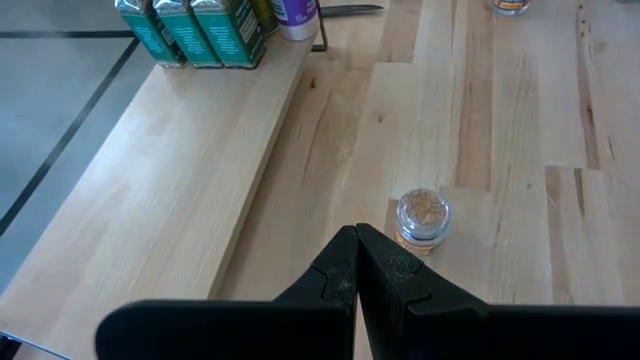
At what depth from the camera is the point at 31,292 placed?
278 mm

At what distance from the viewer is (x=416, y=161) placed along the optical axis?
31.6 cm

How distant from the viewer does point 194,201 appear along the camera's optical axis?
0.291 meters

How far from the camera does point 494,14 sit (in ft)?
1.287

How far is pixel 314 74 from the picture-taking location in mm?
404

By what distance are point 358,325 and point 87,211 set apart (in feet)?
0.905

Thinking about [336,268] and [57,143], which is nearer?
[336,268]

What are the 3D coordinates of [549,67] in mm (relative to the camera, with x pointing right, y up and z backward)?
(240, 122, -338)

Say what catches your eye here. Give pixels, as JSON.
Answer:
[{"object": "clear-lidded jar", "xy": [423, 214]}]

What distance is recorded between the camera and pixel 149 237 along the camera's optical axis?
28.1 cm

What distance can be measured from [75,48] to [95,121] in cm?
83.5

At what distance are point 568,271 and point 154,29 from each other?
0.444m

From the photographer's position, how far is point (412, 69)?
1.230ft

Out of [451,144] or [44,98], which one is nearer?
[451,144]

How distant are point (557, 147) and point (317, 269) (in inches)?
12.36

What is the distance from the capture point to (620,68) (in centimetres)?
32.1

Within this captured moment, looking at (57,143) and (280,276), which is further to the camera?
(57,143)

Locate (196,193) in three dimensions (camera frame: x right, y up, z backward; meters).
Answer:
(-0.115, -0.010, -0.294)
